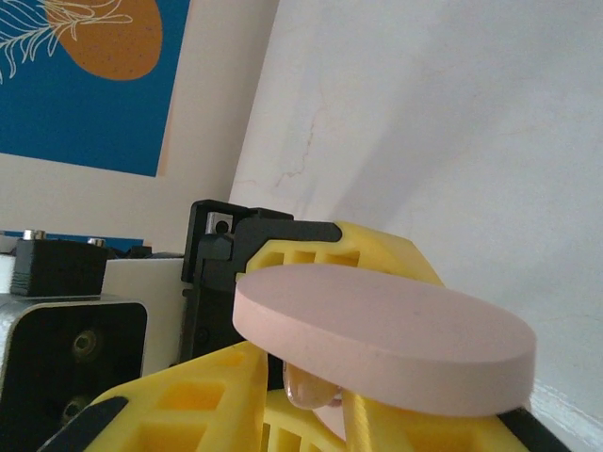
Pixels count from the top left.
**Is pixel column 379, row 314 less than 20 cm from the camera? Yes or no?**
yes

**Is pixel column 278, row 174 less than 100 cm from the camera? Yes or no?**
yes

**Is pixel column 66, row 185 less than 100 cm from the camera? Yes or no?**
yes

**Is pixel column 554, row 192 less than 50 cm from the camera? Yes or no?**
yes

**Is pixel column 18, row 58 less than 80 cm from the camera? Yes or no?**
yes

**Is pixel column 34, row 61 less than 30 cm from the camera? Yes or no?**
no

